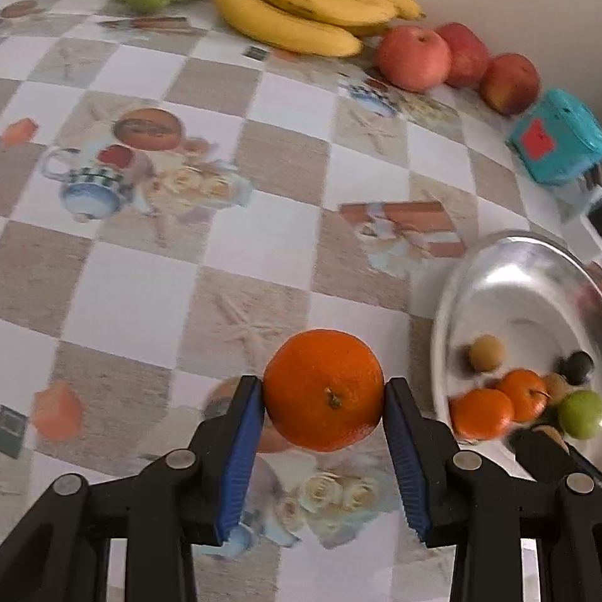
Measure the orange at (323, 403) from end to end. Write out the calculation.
Physical span ≈ 3.9 cm
Endpoints: (323, 329), (323, 451)
Span in pixels = 451 - 329 = 122 px
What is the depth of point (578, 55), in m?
0.378
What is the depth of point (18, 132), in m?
0.206
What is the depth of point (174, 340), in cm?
19.4
